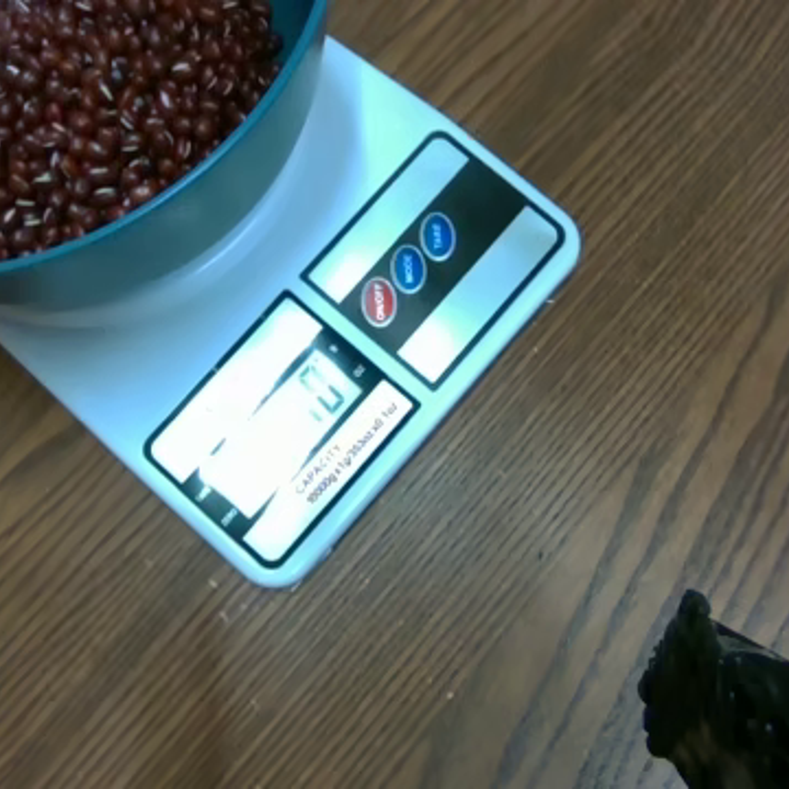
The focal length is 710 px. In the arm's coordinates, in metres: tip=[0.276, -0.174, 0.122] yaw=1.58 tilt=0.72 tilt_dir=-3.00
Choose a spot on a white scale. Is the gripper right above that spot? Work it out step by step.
White scale: pixel (266, 380)
Where the gripper would land: (373, 612)
Gap right in the image ≈ -0.031 m
Gap up in the image ≈ 0.070 m
Image right, in the arm's axes = (cos(yaw), sin(yaw)) = (cos(1.58), sin(1.58)) = (-0.009, 1.000)
Image up, in the arm's axes = (-sin(yaw), cos(yaw)) = (-1.000, -0.009)
Move = gap right · image right + gap up · image up = -0.031 · (-0.009, 1.000) + 0.070 · (-1.000, -0.009) = (-0.070, -0.032) m
Goal = tip + move = (0.276, -0.174) + (-0.070, -0.032) = (0.206, -0.206) m
Length of the move = √((-0.070)² + (-0.032)²) = 0.077 m
Lined up (within 0.02 m)? 0.077 ≥ 0.02, so no
